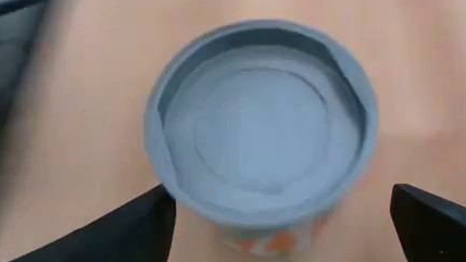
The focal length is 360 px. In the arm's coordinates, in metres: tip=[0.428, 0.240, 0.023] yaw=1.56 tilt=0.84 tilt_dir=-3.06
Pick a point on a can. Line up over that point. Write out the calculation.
Can: at (264, 139)
Spot straight below the gripper: (288, 196)
Error right in the image ≈ -0.005 m
Error up in the image ≈ 0.007 m
Image right, in the arm's axes = (cos(yaw), sin(yaw)) = (cos(1.56), sin(1.56)) = (0.011, 1.000)
Image up, in the arm's axes = (-sin(yaw), cos(yaw)) = (-1.000, 0.011)
Move = error right × image right + error up × image up = -0.005 × (0.011, 1.000) + 0.007 × (-1.000, 0.011) = (-0.007, -0.005) m
Goal = tip + move = (0.428, 0.240) + (-0.007, -0.005) = (0.421, 0.235) m
Distance to move = √((-0.007)² + (-0.005)²) = 0.009 m
Lined up to begin with (within 0.02 m)? 0.009 < 0.02, so yes
